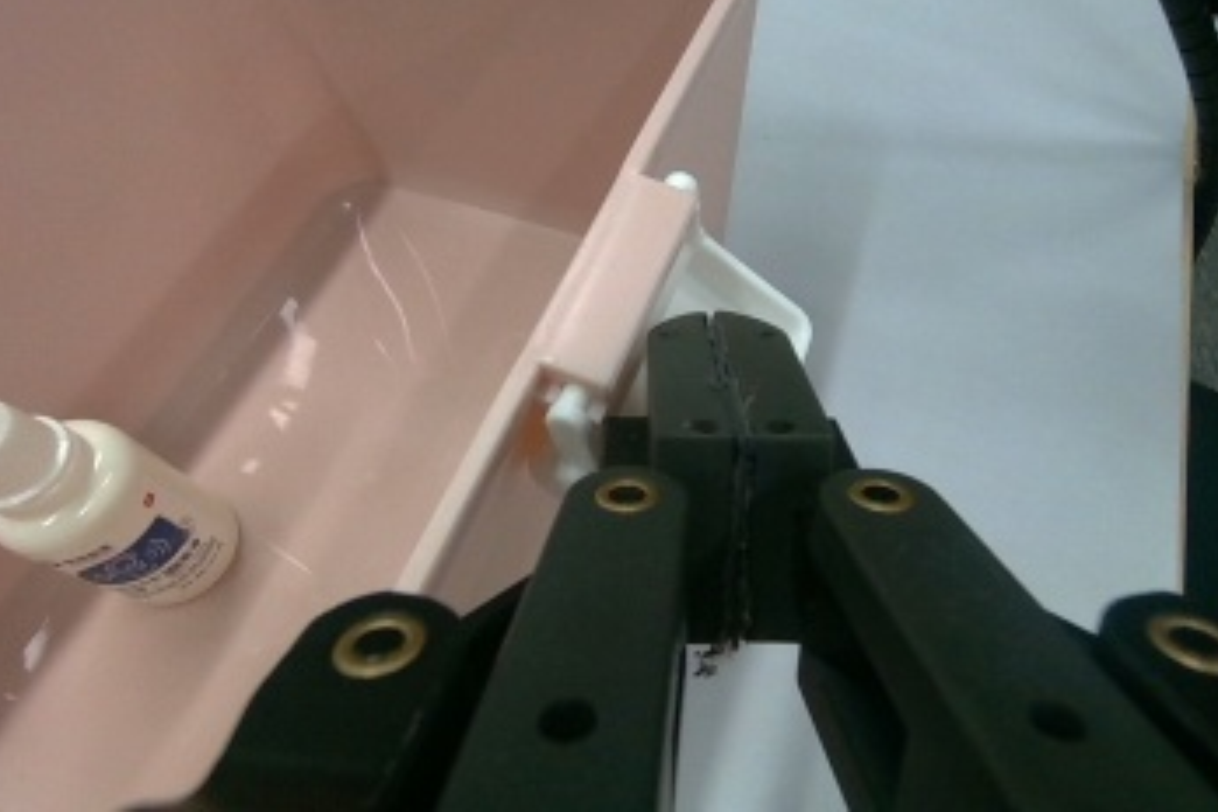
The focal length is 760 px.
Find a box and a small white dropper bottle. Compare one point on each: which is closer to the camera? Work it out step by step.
Box: at (180, 113), depth ≈ 20.9 cm
Small white dropper bottle: at (85, 516), depth ≈ 15.6 cm
Comparison: 15.6 < 20.9
Closer: small white dropper bottle
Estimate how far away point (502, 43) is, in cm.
20.8
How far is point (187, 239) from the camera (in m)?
0.22
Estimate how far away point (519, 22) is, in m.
0.20
